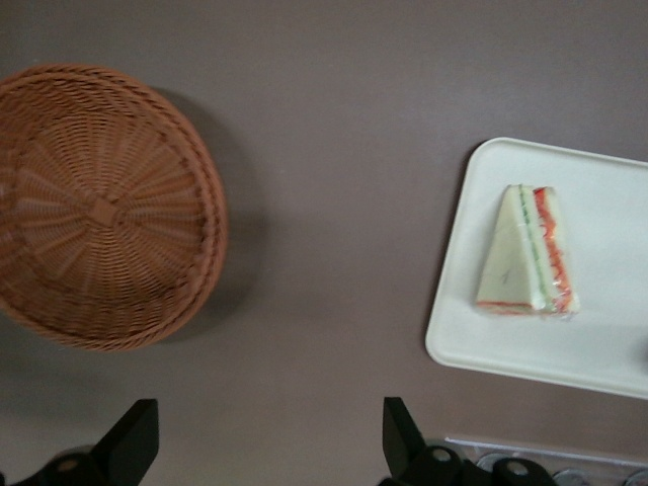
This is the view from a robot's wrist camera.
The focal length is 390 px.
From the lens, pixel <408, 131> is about 16.5 inches away.
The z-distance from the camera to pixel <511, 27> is 15.6 inches.
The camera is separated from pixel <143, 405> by 5.4 inches.
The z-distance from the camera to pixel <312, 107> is 16.4 inches.
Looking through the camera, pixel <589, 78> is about 15.9 inches away.
